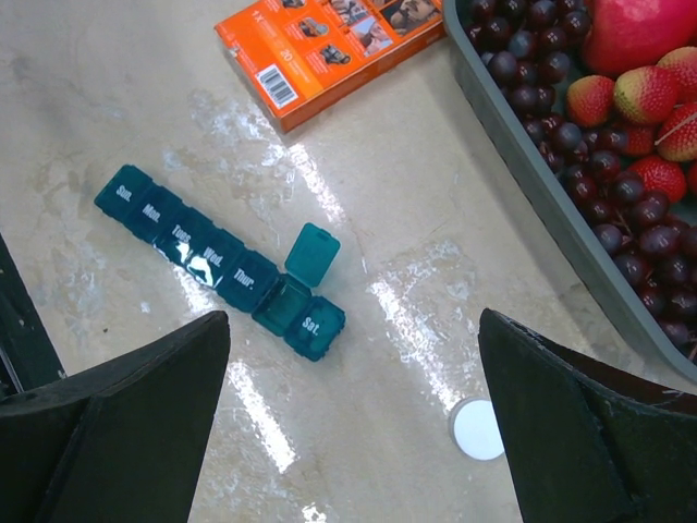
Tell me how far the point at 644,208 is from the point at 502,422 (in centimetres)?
22.2

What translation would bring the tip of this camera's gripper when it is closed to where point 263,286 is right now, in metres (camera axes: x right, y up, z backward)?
(-0.063, 0.006, -0.145)

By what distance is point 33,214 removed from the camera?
33.2 centimetres

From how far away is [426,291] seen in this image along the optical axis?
1.034 ft

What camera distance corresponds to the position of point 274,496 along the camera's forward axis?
0.289 meters

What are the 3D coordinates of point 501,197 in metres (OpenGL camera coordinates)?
(0.111, 0.054, -0.329)

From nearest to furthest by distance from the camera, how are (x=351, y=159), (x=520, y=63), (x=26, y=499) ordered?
(x=26, y=499) < (x=520, y=63) < (x=351, y=159)

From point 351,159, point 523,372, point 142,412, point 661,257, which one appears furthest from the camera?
point 351,159

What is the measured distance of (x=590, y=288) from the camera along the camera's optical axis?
11.93 inches

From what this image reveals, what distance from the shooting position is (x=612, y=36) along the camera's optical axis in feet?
0.962

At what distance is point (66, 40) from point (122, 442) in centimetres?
41.5

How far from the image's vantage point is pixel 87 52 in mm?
360

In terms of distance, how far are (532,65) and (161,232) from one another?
28.5 centimetres

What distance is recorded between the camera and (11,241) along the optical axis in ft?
1.075

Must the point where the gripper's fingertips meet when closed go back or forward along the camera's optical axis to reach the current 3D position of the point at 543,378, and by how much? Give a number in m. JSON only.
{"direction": "back", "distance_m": 0.052}

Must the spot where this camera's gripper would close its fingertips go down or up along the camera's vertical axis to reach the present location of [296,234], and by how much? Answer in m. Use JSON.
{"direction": "up", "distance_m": 0.043}

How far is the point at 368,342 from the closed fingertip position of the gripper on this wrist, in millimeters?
163

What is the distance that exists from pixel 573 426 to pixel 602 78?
309 millimetres

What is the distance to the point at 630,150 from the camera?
0.305 meters

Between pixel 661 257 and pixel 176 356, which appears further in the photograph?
pixel 661 257

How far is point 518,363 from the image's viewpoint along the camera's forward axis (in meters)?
0.113

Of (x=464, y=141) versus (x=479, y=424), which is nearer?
(x=479, y=424)

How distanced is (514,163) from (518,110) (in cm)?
3.7

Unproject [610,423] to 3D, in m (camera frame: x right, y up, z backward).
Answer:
(0.043, -0.026, -0.072)

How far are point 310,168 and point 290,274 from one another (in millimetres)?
92

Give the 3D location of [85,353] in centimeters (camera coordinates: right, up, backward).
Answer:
(-19.8, -6.2, -31.0)

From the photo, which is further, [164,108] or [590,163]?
[164,108]
